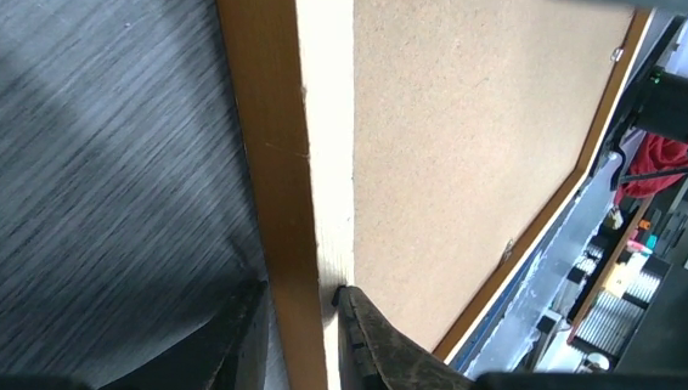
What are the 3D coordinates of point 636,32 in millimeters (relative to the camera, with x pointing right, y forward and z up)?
(192, 365, 107)

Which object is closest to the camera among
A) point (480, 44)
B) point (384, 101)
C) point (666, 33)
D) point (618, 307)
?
point (384, 101)

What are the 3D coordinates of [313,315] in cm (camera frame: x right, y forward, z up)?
(-0.9, 14.8, -3.5)

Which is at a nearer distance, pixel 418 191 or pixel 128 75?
pixel 128 75

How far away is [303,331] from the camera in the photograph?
15.9 centimetres

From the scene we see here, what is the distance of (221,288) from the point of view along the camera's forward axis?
0.135 m

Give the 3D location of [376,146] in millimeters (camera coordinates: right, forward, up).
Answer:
(9, 159, 14)

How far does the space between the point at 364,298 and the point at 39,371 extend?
73mm

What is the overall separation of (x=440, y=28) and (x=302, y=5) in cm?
8.6

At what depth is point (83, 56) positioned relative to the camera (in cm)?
7.9

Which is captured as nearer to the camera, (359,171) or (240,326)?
(240,326)

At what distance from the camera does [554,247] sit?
618 mm

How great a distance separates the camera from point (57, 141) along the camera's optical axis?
0.266ft

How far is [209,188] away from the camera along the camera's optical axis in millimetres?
115

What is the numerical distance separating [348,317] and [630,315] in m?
3.887

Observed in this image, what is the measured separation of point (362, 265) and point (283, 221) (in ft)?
0.207

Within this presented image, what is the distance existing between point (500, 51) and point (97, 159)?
164 mm

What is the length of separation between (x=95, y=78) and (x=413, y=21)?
93mm

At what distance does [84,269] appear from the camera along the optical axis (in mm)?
95

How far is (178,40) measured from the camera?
0.304 feet

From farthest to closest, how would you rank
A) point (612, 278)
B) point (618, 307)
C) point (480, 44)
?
point (618, 307), point (612, 278), point (480, 44)

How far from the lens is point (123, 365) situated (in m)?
0.115

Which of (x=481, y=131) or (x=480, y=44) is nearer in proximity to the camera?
(x=480, y=44)
